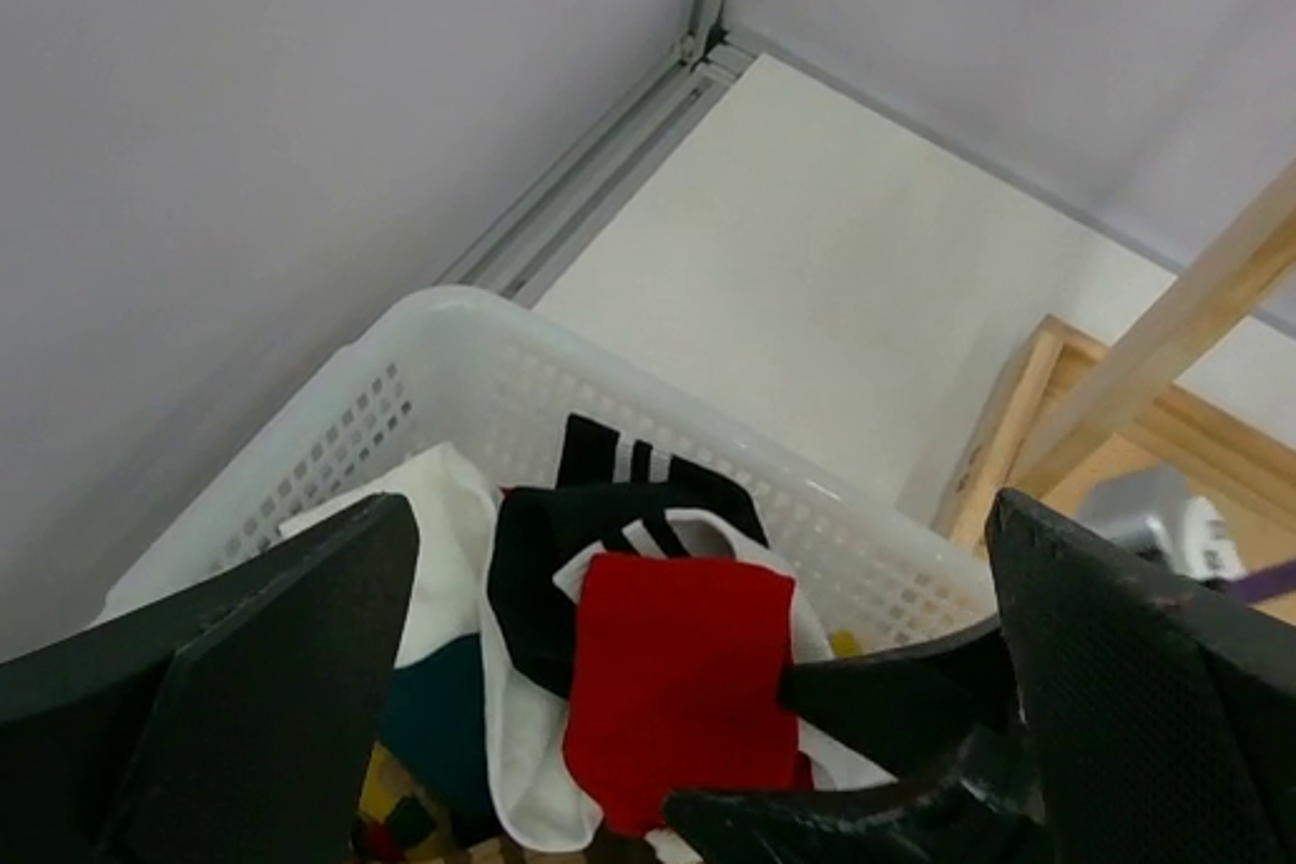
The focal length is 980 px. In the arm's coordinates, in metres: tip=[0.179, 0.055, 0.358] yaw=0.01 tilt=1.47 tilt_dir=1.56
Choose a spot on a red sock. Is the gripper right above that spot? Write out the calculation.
Red sock: pixel (681, 659)
Where the gripper would land: (548, 837)
Gap right in the image ≈ 0.040 m
Gap up in the image ≈ 0.053 m
Image right, in the arm's axes = (cos(yaw), sin(yaw)) = (cos(0.01), sin(0.01)) = (1.000, 0.010)
Image up, in the arm's axes = (-sin(yaw), cos(yaw)) = (-0.010, 1.000)
Move = gap right × image right + gap up × image up = 0.040 × (1.000, 0.010) + 0.053 × (-0.010, 1.000) = (0.039, 0.053) m
New position = tip + move = (0.179, 0.055) + (0.039, 0.053) = (0.218, 0.108) m
Length of the move = √(0.039² + 0.053²) = 0.066 m
Lined up (within 0.02 m)? 0.066 ≥ 0.02, so no
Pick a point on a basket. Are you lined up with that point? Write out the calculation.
Basket: pixel (458, 365)
Where the gripper would land: (548, 837)
Gap right in the image ≈ -0.061 m
Gap up in the image ≈ 0.208 m
Image right, in the arm's axes = (cos(yaw), sin(yaw)) = (cos(0.01), sin(0.01)) = (1.000, 0.010)
Image up, in the arm's axes = (-sin(yaw), cos(yaw)) = (-0.010, 1.000)
Move = gap right × image right + gap up × image up = -0.061 × (1.000, 0.010) + 0.208 × (-0.010, 1.000) = (-0.063, 0.207) m
New position = tip + move = (0.179, 0.055) + (-0.063, 0.207) = (0.116, 0.262) m
Length of the move = √((-0.063)² + 0.207²) = 0.216 m
Lined up (within 0.02 m)? 0.216 ≥ 0.02, so no
